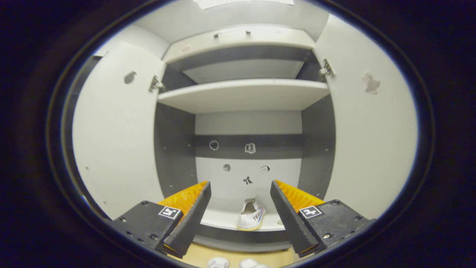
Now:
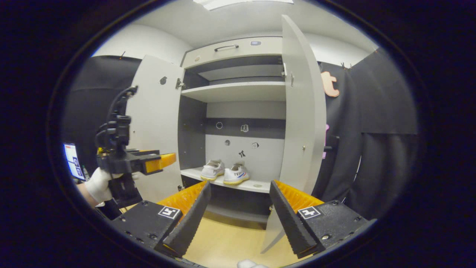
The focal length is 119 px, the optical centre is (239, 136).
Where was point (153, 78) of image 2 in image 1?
[114, 74]
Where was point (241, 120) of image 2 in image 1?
[244, 138]
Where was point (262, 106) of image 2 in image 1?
[272, 117]
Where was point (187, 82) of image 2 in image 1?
[167, 83]
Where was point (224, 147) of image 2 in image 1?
[222, 173]
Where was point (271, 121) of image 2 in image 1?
[285, 137]
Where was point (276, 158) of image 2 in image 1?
[292, 182]
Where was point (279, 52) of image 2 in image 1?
[308, 46]
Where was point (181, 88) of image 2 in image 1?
[158, 90]
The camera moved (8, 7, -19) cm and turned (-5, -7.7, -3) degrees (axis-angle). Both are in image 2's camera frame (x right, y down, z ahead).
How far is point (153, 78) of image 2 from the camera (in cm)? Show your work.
Same point in image 1: (114, 74)
Lens distortion: too large to triangulate
Depth ≈ 32.4 cm
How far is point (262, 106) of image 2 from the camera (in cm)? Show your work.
Same point in image 1: (272, 117)
Lens distortion: too large to triangulate
Depth ≈ 64.5 cm
